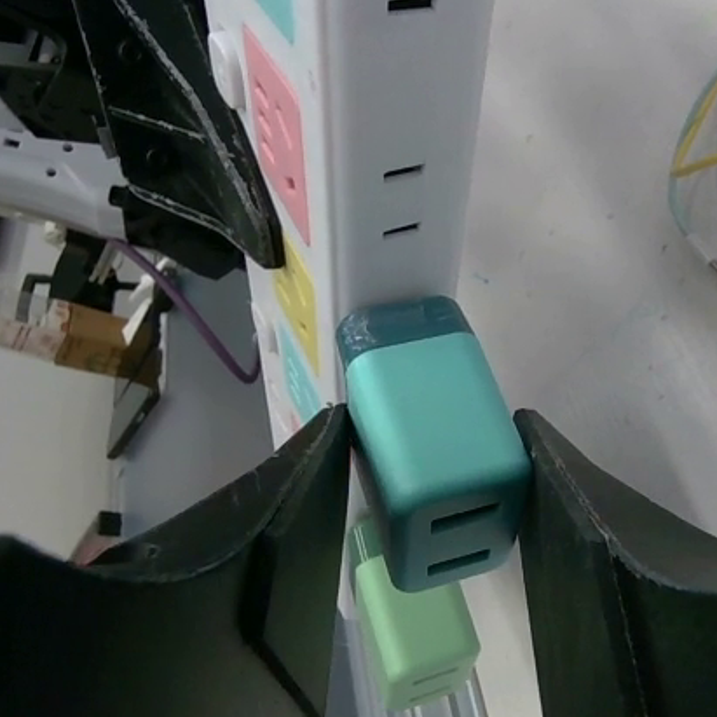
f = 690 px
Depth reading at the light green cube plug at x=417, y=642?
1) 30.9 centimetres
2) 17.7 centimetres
2
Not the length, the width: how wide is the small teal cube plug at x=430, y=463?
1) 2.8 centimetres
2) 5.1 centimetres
1
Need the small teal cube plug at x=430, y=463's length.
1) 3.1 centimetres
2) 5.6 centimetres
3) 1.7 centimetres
2
